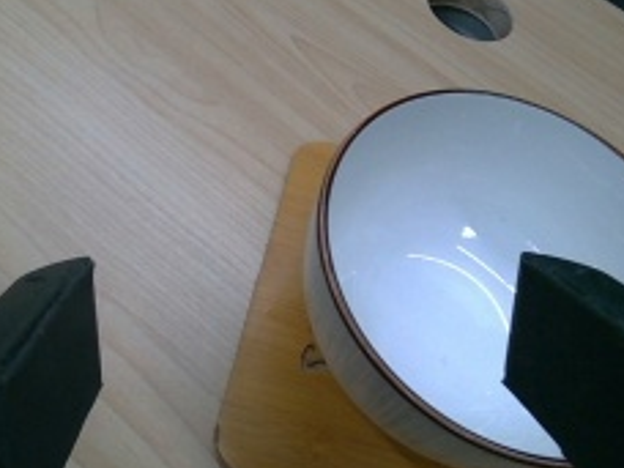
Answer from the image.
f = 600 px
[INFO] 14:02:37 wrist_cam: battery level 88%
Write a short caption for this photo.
A white bowl with a brown rim sits on a wooden board between a gripper's dark fingers.
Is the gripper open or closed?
The gripper is open, with its two dark fingers well apart.
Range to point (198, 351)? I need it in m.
Estimated at 0.197 meters.
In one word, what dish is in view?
Bowl
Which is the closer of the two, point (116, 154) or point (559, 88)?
Point (116, 154) is the nearer one.
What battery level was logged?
The logged battery level was 88%.
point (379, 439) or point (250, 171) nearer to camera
Point (379, 439) sits closer.
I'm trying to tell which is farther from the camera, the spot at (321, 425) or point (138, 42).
Point (138, 42) is further.
